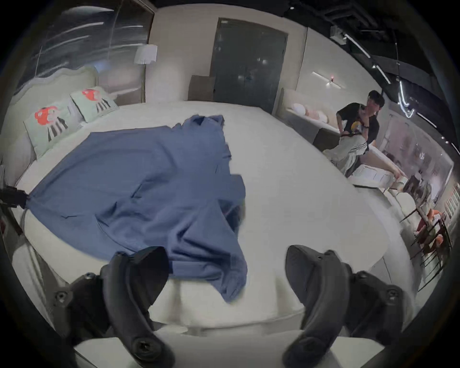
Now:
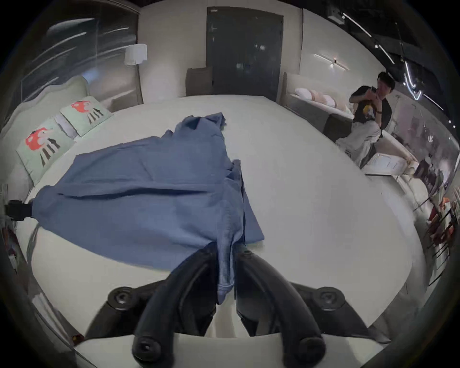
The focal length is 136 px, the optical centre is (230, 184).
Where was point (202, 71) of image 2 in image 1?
[205, 79]
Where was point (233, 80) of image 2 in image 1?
[233, 91]
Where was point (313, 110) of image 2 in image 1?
[306, 124]
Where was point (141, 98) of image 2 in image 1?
[144, 98]
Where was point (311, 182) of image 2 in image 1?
[288, 166]
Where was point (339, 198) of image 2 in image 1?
[311, 178]
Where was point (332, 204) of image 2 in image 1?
[304, 181]
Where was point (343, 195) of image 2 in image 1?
[316, 178]
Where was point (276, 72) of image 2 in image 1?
[274, 86]
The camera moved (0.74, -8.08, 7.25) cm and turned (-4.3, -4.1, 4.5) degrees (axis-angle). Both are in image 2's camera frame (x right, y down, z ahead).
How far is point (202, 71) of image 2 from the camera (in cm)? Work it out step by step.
Same point in image 1: (205, 79)
Lens distortion: too large to triangulate
Depth by eye ≈ 139.0 cm
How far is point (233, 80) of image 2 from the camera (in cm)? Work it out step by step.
Same point in image 1: (233, 91)
Lens distortion: too large to triangulate
Depth by eye ≈ 213.3 cm
